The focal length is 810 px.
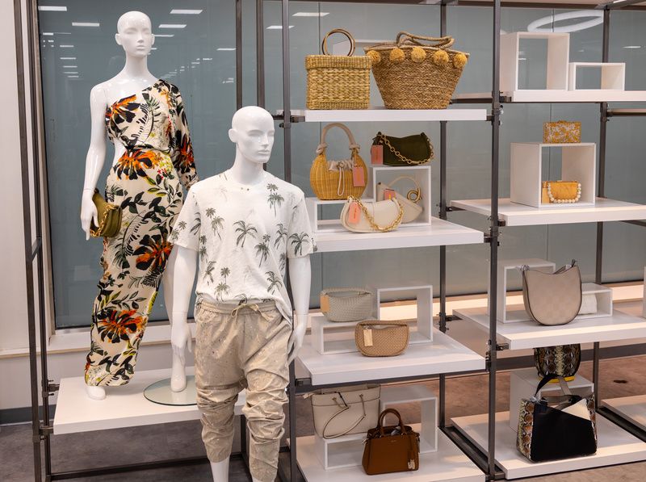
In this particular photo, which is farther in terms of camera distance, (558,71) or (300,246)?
(558,71)

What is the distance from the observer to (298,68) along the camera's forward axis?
4.69 metres

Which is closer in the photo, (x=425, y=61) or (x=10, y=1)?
(x=425, y=61)

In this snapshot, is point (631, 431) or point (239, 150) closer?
point (239, 150)

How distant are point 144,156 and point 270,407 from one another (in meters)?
1.12

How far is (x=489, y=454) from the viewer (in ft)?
12.2

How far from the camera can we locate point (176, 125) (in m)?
3.37

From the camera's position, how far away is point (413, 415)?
4.54 metres

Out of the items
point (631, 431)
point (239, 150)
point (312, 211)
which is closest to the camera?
point (239, 150)

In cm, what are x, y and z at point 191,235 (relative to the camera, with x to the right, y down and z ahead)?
(-49, -2, 301)

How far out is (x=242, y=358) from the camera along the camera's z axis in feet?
10.0

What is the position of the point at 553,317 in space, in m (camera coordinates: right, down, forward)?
(1.09, 0.36, 3.83)

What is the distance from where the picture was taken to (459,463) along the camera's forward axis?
3.74 metres

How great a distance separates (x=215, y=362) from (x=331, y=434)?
854 mm

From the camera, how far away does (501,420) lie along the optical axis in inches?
167

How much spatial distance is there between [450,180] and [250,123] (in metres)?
2.52

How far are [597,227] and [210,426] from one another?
244 cm

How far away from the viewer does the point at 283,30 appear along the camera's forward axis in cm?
314

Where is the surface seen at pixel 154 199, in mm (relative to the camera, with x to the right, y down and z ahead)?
(-682, -170, 3289)

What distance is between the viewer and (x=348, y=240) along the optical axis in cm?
336

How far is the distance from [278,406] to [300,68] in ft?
7.63

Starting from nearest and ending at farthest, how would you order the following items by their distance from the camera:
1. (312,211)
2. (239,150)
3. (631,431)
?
(239,150) → (312,211) → (631,431)

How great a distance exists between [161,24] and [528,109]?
2359 mm
